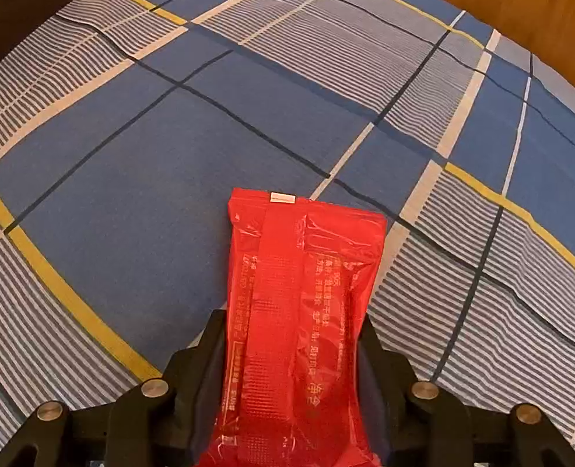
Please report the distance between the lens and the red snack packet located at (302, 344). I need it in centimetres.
around 10.4 cm
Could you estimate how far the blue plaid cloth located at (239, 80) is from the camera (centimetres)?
around 17.9 cm
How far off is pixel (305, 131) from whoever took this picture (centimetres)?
around 16.7 cm
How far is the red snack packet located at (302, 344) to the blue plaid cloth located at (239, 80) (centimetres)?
around 14.1 cm
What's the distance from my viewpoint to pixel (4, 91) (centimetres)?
around 15.7 cm
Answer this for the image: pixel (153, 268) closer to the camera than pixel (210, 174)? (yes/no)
yes
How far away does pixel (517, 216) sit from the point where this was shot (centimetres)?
around 16.1 cm
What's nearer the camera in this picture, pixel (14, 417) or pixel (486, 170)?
pixel (14, 417)
